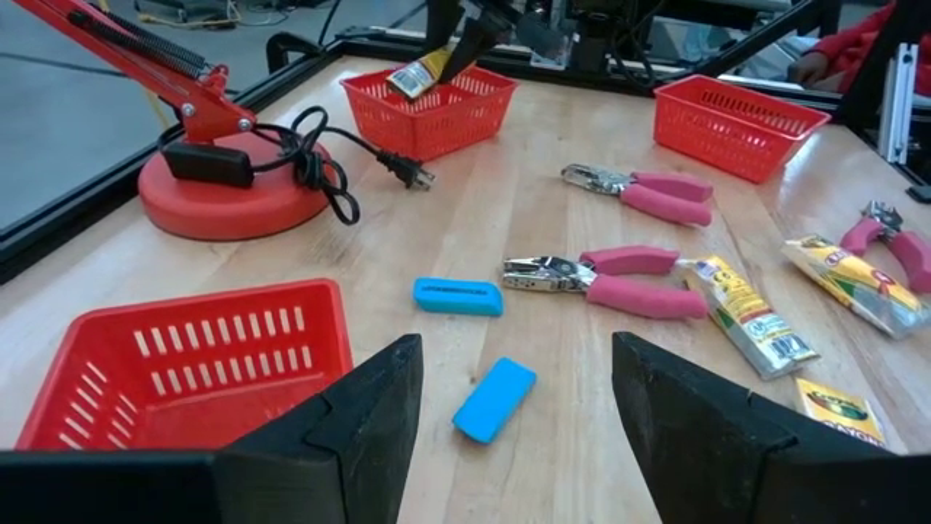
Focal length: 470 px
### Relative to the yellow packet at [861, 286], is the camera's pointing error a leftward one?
Yes

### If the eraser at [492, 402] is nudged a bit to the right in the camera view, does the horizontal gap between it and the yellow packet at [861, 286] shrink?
Yes

